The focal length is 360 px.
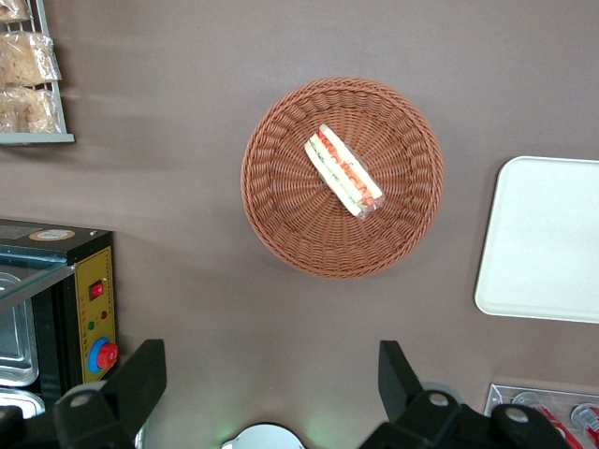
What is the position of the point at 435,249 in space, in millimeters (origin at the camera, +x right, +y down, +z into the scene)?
(221, 33, 599)

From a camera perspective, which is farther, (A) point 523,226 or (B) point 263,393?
(B) point 263,393

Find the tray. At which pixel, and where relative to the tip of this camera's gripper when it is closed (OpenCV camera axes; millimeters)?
(547, 243), offset (410, -29, 421)

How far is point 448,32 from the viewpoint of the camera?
0.517 meters

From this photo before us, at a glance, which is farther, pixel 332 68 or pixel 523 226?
pixel 523 226

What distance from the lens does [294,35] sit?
0.530m

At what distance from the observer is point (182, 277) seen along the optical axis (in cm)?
64.2

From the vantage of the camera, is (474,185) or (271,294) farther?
(271,294)

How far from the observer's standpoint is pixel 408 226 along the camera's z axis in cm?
55.4

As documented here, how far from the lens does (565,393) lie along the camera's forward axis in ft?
2.135

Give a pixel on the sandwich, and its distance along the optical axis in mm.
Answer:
(343,172), 480 mm

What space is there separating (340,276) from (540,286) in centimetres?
34.3

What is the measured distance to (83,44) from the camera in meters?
0.552

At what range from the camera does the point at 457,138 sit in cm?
55.3

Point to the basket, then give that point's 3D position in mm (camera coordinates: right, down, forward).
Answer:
(282, 225), at (-32, -6, 585)

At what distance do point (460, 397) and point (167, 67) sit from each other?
75.9cm

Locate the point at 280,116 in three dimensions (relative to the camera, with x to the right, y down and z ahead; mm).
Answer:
(-31, -161, 516)

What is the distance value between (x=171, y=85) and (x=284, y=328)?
44.7cm

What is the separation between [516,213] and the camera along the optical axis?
0.575 m

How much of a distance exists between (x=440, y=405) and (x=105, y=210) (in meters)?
0.645
